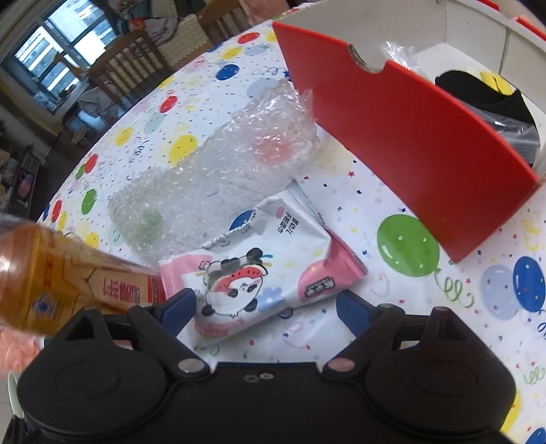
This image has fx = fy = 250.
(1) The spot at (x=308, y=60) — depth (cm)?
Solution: 15 cm
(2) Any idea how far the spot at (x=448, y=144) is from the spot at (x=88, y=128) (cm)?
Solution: 306 cm
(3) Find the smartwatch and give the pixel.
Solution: This photo doesn't show any smartwatch.
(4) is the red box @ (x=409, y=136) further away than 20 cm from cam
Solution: No
